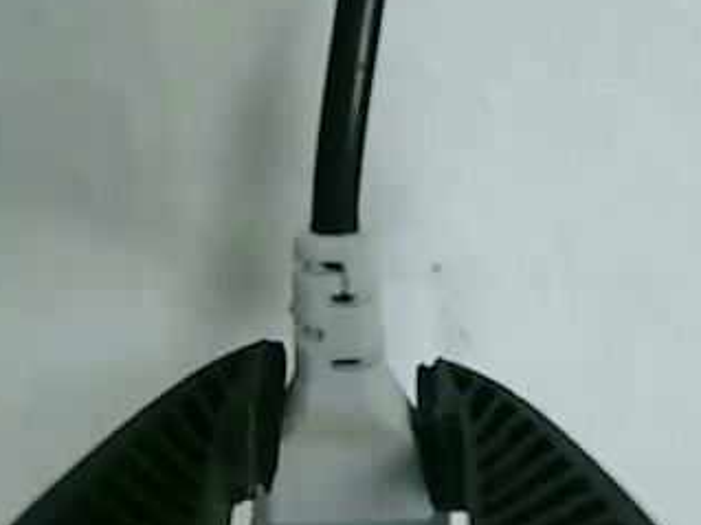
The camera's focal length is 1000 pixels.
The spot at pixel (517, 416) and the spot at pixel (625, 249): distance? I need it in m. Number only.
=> 0.039
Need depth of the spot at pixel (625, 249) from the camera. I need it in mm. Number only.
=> 142
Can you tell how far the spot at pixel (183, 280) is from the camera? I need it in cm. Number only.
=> 14.5
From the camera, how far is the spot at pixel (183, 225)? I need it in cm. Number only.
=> 14.1
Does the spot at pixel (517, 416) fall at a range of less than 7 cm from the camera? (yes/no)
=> no
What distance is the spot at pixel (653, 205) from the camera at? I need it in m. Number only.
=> 0.139
